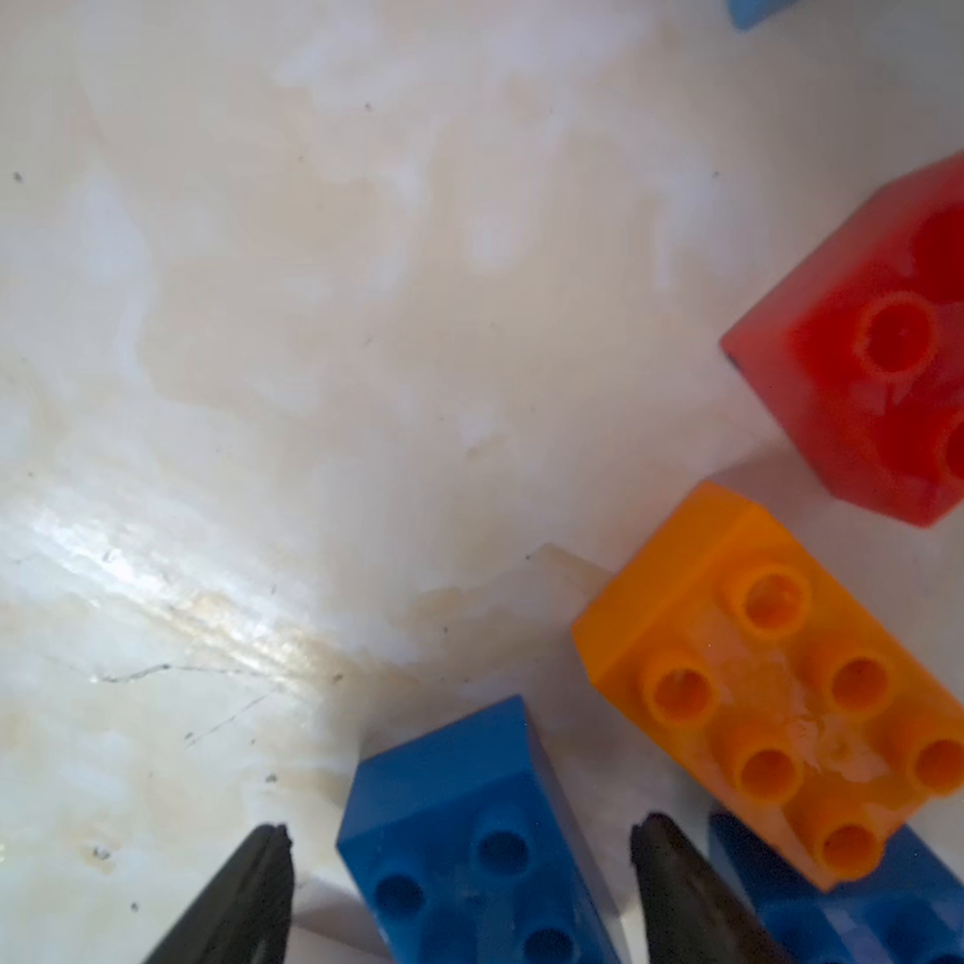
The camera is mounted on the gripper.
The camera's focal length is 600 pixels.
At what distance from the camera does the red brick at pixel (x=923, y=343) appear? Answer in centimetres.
7.0 cm

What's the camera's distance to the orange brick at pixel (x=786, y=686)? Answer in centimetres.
8.2 cm

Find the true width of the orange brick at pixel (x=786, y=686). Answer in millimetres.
32 mm

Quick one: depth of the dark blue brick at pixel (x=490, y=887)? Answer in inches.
3.4 in

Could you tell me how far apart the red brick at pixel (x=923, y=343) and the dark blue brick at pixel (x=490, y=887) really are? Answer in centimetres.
8.7 cm

